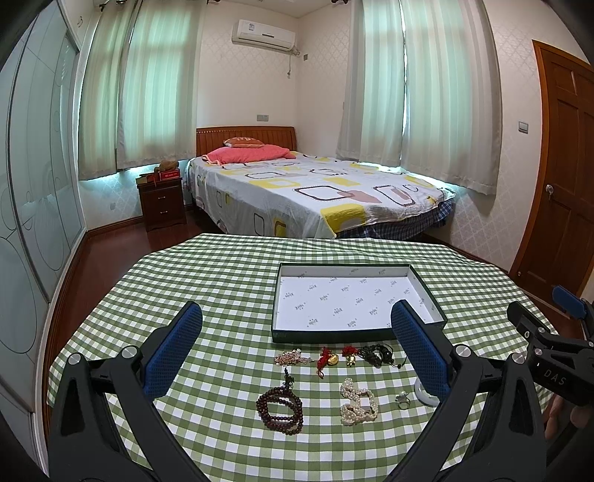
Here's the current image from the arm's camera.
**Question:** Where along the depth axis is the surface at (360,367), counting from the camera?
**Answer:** 0.309 m

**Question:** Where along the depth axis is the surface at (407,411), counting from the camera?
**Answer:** 0.226 m

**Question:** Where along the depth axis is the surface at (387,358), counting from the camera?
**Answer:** 0.311 m

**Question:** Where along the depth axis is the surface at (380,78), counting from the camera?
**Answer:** 1.635 m

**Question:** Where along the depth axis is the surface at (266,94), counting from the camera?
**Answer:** 2.506 m

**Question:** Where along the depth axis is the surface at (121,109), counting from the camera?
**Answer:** 1.448 m

